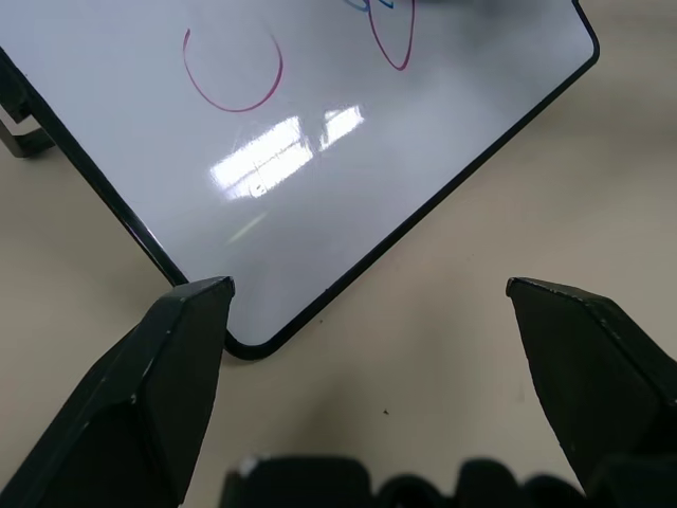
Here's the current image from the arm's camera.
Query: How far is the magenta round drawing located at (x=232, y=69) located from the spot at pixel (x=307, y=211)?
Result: About 2.4 inches
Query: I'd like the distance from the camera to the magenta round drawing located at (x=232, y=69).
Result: About 6.3 inches
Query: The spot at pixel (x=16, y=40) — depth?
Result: About 4.9 inches
